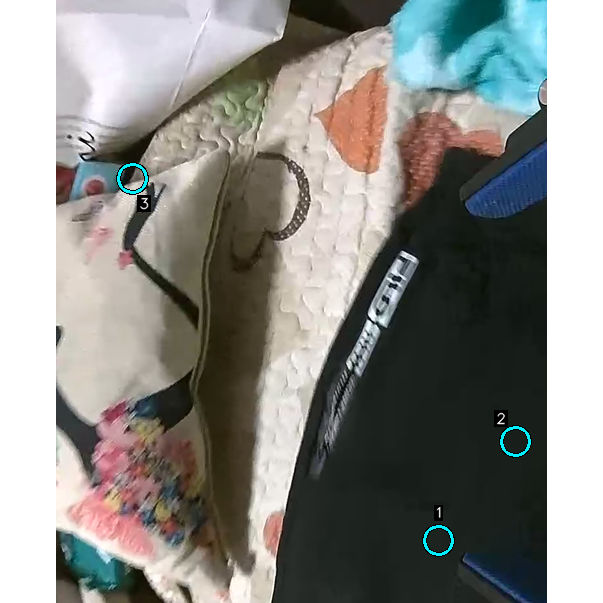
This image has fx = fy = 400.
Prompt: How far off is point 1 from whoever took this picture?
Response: 191 mm.

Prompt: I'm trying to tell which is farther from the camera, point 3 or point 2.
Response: Point 3.

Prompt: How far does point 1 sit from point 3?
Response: 474 mm.

